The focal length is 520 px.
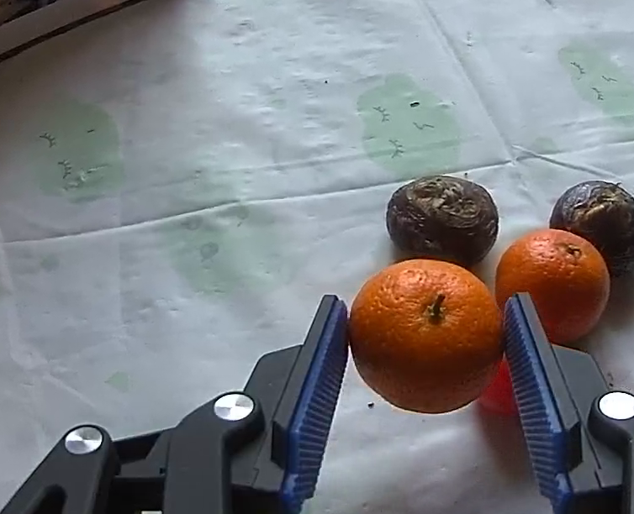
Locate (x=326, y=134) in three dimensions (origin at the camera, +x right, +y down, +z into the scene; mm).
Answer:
(4, -53, 220)

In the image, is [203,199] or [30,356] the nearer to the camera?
[30,356]

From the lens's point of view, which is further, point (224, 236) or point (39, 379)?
point (224, 236)

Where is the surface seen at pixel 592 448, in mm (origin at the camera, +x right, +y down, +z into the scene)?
(42, 33, 71)

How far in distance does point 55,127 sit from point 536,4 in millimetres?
295

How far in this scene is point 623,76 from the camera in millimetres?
246

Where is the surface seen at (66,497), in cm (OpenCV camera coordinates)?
(-4.0, 3.8, 6.8)

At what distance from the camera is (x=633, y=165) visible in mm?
209

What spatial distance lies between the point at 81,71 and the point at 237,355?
181 millimetres

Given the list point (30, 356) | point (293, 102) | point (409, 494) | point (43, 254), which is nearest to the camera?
point (409, 494)

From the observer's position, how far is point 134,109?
0.753 feet

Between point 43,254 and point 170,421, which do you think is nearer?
point 170,421

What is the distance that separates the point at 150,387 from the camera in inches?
6.38

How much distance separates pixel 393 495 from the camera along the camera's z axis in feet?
0.467

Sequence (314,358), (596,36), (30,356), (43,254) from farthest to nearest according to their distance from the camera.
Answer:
(596,36), (43,254), (30,356), (314,358)

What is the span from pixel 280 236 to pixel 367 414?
0.239ft

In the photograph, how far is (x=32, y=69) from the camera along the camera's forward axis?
0.820 feet

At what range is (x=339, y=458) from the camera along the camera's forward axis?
0.149 meters

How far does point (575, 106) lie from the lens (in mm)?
231

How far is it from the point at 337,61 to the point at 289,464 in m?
0.214

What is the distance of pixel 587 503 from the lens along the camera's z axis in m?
0.065

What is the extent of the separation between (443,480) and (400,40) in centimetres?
21.7

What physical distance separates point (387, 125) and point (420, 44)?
0.067 m
